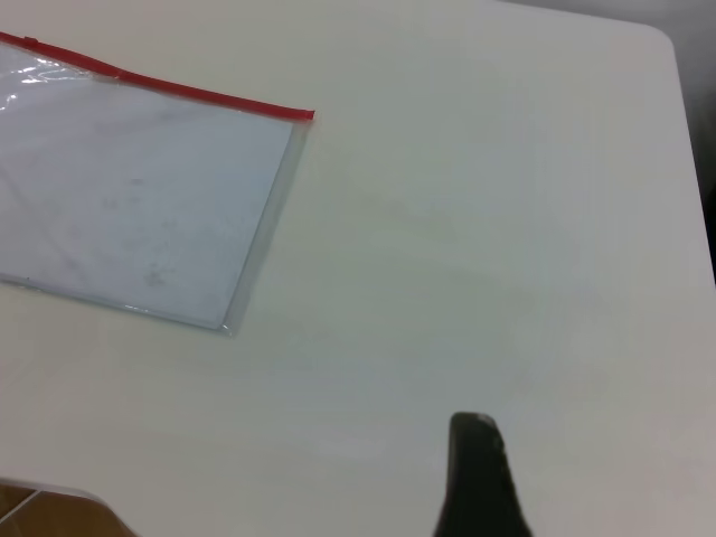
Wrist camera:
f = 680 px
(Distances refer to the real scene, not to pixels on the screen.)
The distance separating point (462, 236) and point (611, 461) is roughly 8 inches.
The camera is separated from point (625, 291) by 22 inches.
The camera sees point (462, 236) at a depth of 23 inches.
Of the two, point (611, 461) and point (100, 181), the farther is point (100, 181).
